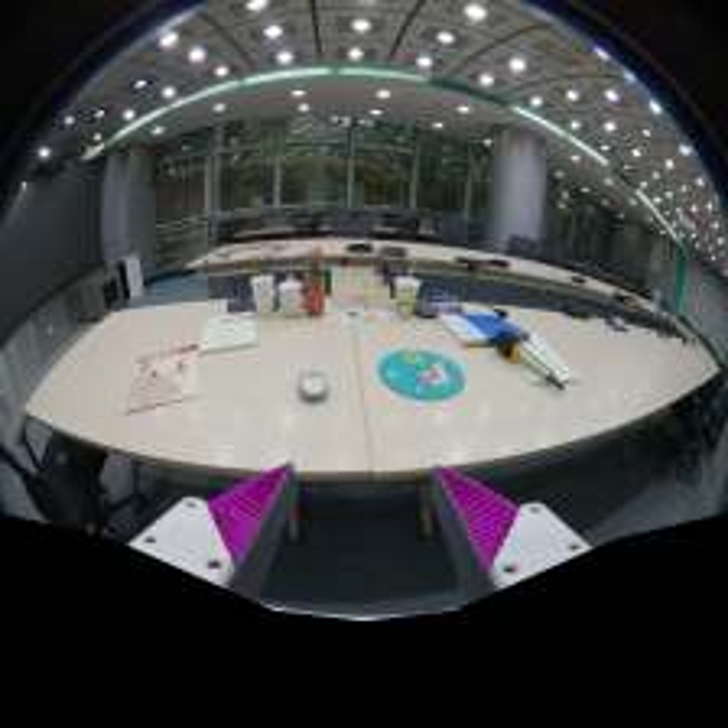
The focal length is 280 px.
What's the z-distance of the large pale conference table located at (359,391) from the camera? Tell me briefly. Approximately 63 cm.
How far is the spot at pixel (329,128) from where the picture was taken? Tell me briefly. Estimated at 395 cm.
Distance from camera: which is greater, the spot at pixel (433,180) or the spot at pixel (430,284)? Answer in a sentence. My answer is the spot at pixel (433,180).
